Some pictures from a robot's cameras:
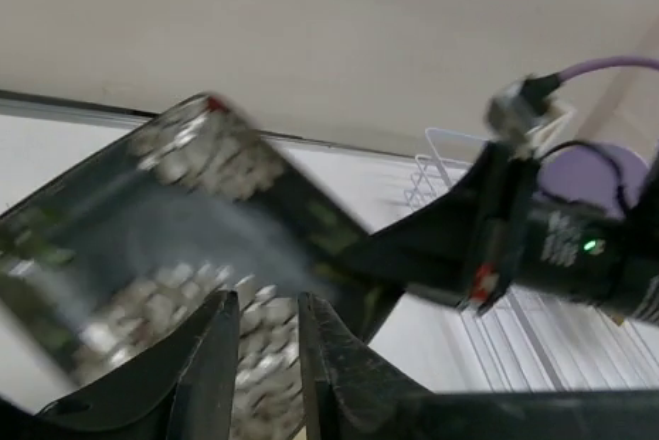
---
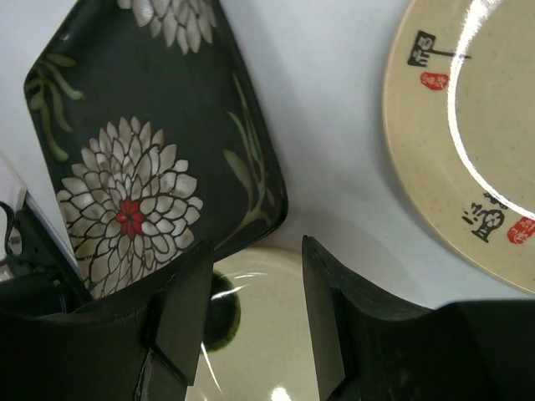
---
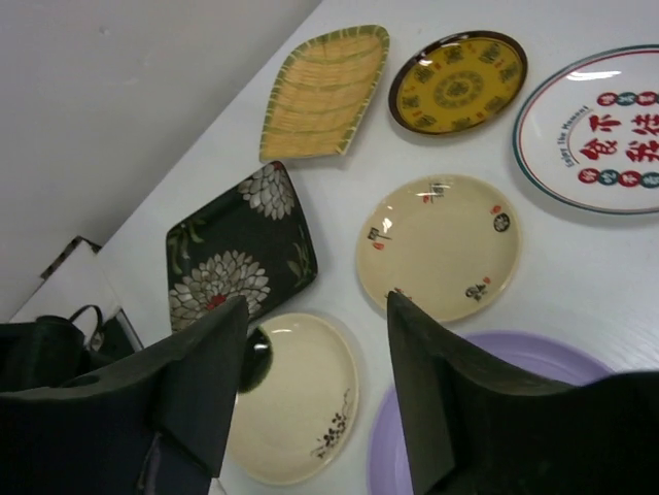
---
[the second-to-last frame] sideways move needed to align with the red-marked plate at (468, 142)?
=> Looks like 8.5 cm to the right.
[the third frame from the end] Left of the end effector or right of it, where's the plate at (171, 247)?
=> Left!
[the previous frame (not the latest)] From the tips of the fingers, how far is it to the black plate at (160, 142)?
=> 10.4 cm in a straight line.
